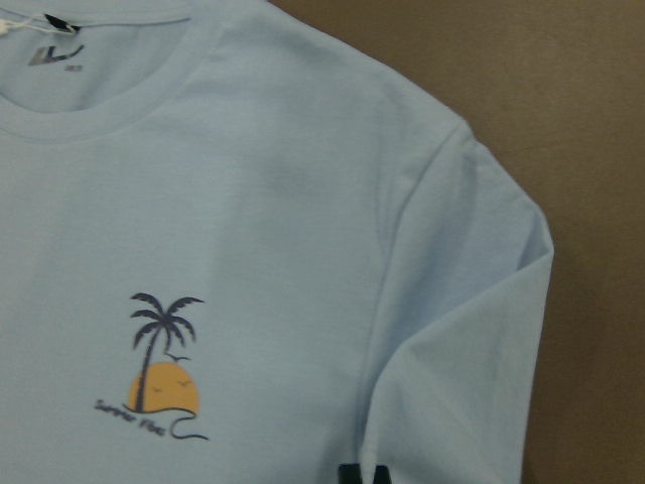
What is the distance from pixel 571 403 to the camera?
0.674ft

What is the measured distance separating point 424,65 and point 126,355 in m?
0.21

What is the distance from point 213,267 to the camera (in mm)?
239

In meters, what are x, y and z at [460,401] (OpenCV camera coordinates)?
(0.056, 0.066, 0.190)

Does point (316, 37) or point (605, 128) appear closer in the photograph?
point (605, 128)

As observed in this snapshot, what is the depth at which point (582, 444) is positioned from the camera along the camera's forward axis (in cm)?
20.2

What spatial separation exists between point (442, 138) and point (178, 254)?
0.15 metres

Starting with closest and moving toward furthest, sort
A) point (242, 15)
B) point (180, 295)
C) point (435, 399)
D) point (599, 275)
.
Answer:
point (435, 399), point (599, 275), point (180, 295), point (242, 15)

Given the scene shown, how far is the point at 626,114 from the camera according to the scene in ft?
0.73

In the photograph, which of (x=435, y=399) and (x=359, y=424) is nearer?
(x=435, y=399)

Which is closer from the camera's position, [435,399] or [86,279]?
[435,399]

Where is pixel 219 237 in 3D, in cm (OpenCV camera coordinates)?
(-5.4, -0.2, 24.2)

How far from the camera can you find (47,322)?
0.25 m

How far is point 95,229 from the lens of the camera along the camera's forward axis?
9.95 inches

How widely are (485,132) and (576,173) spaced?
4.7cm

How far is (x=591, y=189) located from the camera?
0.717 feet

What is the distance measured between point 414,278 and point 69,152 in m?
0.20

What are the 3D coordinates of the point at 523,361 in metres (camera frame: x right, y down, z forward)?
(0.084, 0.051, 0.196)

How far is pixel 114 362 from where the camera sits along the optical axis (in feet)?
0.78

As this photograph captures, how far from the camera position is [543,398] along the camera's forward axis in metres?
0.21

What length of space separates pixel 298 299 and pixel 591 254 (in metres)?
0.14

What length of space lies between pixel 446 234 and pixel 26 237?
0.742 ft

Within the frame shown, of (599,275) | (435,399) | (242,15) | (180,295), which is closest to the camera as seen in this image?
(435,399)
